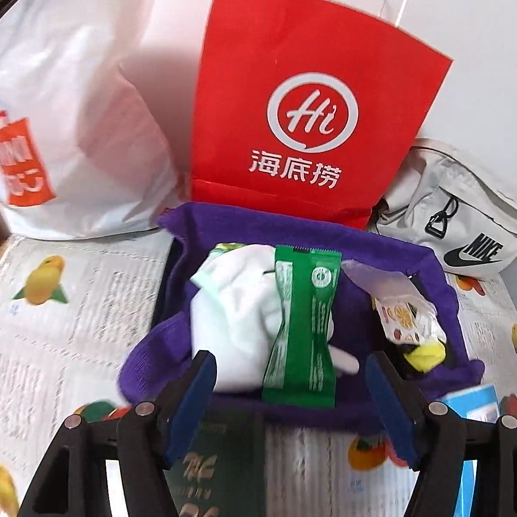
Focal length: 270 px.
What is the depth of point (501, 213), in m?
0.32
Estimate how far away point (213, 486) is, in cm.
11.5
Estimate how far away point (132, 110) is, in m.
0.17
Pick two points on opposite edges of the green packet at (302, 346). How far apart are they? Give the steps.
Physical size ≈ 12.3 cm
Opposite edges: (297, 405), (312, 249)
Apparent size = sqrt((312 - 297)^2 + (405 - 249)^2) = 157 px
